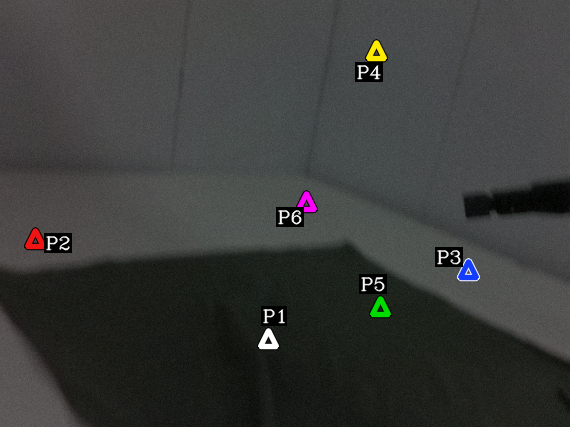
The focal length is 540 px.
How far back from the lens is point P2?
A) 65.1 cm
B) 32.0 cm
A)

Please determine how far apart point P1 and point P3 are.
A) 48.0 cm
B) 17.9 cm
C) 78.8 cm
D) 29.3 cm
A)

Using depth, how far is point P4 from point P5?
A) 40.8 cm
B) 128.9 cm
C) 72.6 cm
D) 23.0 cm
C)

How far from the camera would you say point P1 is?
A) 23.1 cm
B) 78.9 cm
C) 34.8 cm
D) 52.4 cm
D)

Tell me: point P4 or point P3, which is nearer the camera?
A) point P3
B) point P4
A)

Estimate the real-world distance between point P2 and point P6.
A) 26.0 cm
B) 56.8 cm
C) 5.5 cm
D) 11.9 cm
B)

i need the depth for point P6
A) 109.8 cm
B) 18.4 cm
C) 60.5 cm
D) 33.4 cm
A)

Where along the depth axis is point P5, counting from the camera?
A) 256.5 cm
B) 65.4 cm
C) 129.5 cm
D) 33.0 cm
B)

